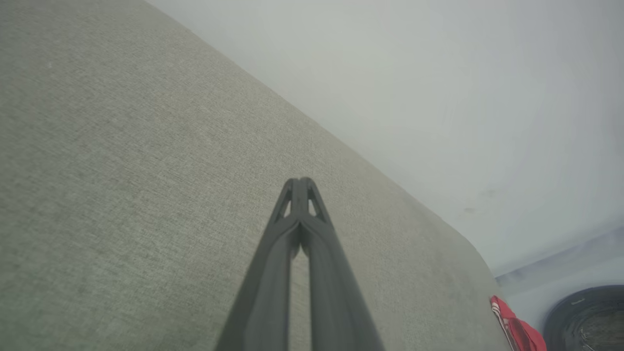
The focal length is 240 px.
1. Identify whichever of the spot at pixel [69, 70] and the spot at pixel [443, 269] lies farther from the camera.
spot at pixel [443, 269]
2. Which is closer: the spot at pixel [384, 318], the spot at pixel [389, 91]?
spot at pixel [384, 318]
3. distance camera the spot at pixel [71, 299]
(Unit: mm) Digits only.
118
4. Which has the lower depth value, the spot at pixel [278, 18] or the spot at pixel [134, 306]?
spot at pixel [134, 306]
